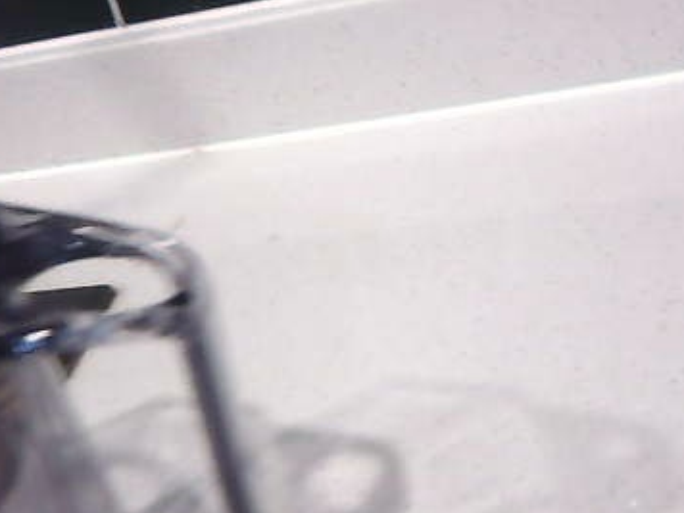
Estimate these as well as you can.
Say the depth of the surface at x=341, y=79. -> Depth: 37.7 cm.
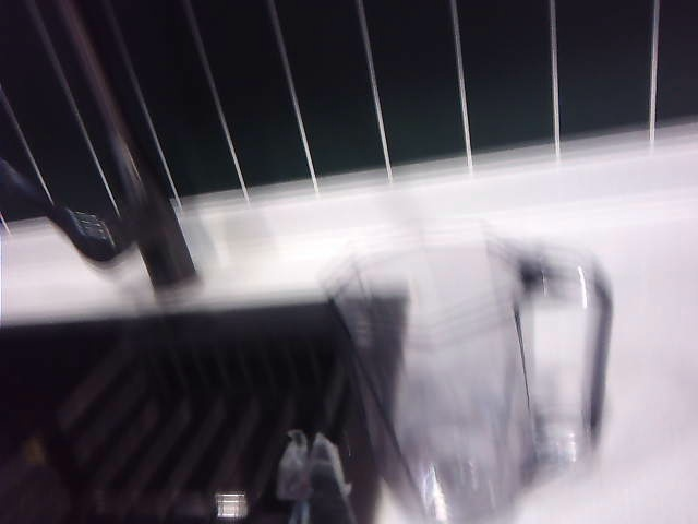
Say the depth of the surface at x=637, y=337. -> Depth: 31.1 cm.
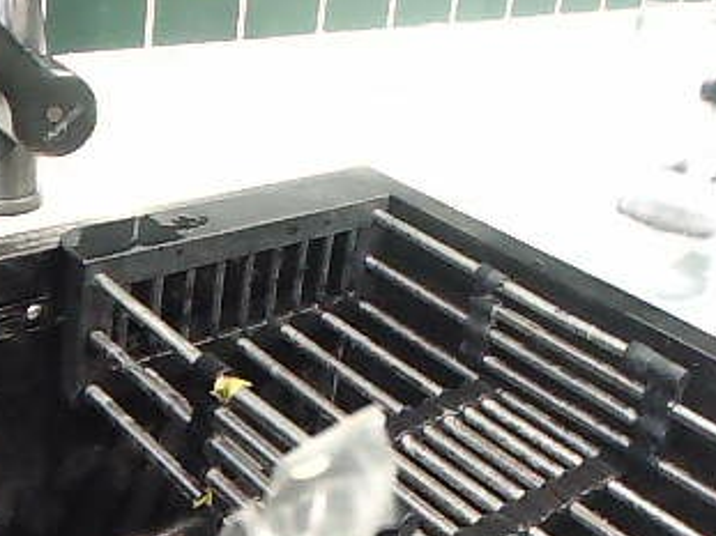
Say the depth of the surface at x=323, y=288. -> Depth: 63.4 cm.
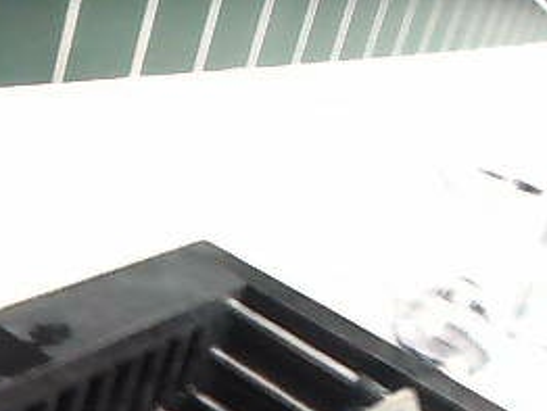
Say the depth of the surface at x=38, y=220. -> Depth: 55.5 cm.
